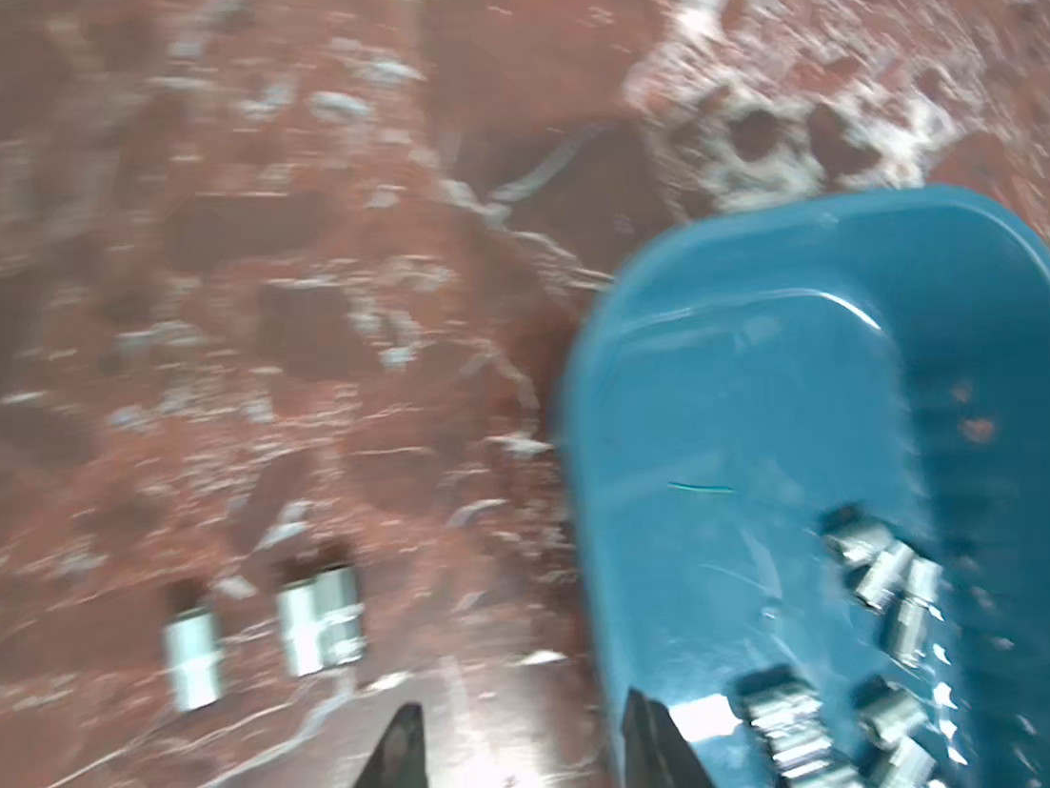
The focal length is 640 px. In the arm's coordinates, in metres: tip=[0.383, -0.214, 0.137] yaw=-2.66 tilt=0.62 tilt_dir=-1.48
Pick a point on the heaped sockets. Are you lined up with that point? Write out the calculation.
Heaped sockets: at (819, 762)
Where the gripper would land if lowered straight down: (433, 569)
Error right in the picture ≈ 0.133 m
Error up in the picture ≈ -0.066 m
Picture right, in the arm's axes = (cos(yaw), sin(yaw)) = (cos(-2.66), sin(-2.66)) = (-0.886, -0.463)
Picture up, in the arm's axes = (-sin(yaw), cos(yaw)) = (0.463, -0.886)
Move = error right * picture right + error up * picture up = 0.133 * (-0.886, -0.463) + (-0.066) * (0.463, -0.886) = (-0.148, -0.003) m
New position = tip + move = (0.383, -0.214) + (-0.148, -0.003) = (0.235, -0.217) m
Length of the move = sqrt((-0.148)^2 + (-0.003)^2) = 0.148 m
Lined up (within 0.02 m)? 0.148 >= 0.02, so no
